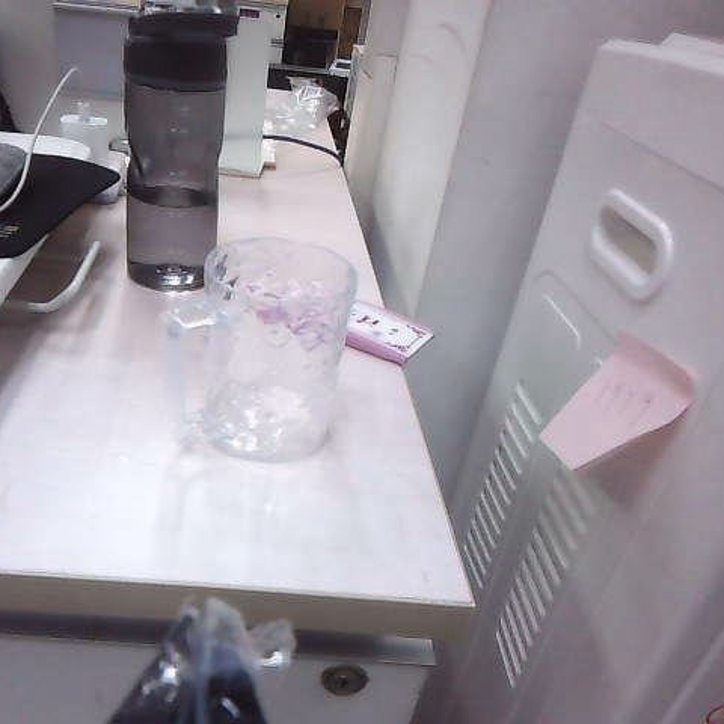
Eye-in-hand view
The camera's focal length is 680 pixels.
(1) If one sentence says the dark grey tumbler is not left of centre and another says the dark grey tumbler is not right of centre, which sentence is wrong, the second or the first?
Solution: the first
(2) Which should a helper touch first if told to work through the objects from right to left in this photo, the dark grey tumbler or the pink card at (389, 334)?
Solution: the pink card
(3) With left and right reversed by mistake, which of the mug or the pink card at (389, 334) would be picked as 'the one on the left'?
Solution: the pink card
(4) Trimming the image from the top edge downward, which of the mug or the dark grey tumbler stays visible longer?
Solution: the mug
